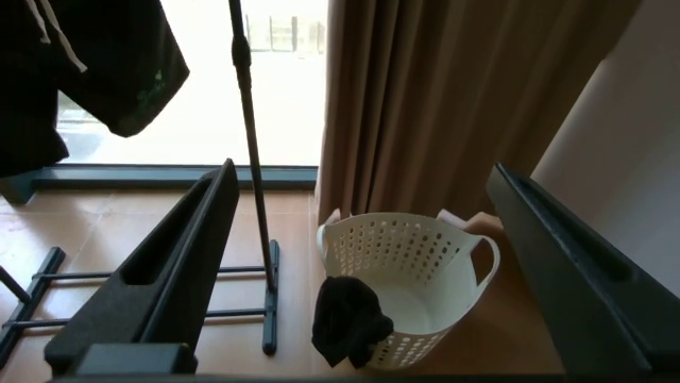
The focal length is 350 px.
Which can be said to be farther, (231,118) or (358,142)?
(231,118)

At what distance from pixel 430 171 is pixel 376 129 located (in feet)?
0.947

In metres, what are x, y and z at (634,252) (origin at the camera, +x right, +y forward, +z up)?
(0.778, 0.889, -0.163)

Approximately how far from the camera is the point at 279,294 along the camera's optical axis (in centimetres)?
114.5

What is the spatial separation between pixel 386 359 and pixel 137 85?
871mm

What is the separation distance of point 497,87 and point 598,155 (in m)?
0.353

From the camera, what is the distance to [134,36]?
2.171ft

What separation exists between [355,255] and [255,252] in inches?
15.36

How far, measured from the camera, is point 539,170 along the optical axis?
4.119 ft

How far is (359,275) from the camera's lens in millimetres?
1162

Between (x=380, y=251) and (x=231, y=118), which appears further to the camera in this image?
(x=231, y=118)

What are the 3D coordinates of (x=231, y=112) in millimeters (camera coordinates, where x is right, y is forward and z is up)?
(-423, 1375, 312)

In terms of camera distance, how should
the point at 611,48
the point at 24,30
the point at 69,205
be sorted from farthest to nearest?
the point at 69,205, the point at 611,48, the point at 24,30

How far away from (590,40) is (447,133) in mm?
452

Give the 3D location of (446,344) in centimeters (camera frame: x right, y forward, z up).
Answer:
(34.1, 106.5, -47.8)

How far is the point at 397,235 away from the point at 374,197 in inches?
7.99

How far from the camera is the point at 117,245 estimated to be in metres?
1.233

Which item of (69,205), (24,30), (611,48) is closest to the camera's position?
(24,30)

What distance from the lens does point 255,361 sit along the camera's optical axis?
0.985 metres

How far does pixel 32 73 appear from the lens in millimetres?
589

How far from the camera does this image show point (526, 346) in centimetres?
108.2

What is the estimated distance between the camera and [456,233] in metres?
0.984
